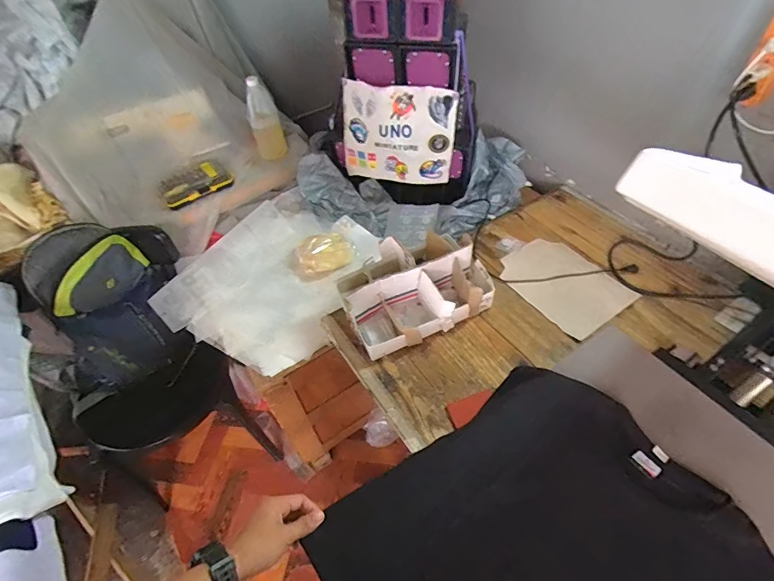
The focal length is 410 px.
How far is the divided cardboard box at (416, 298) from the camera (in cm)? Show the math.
Edge pixels: (349, 320), (479, 261)
True span ≈ 31.1 cm
Apparent span = √((479 − 349)² + (320 − 261)²) = 143 px
Depth = focal length × true span / apparent span = 410 × 31.1 / 143 = 89.2 cm
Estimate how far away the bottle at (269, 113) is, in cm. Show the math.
Edge pixels: (253, 75), (275, 160)
True span ≈ 25.6 cm
Apparent span = √((275 − 253)² + (160 − 75)²) = 88 px
Depth = focal length × true span / apparent span = 410 × 25.6 / 88 = 119.3 cm
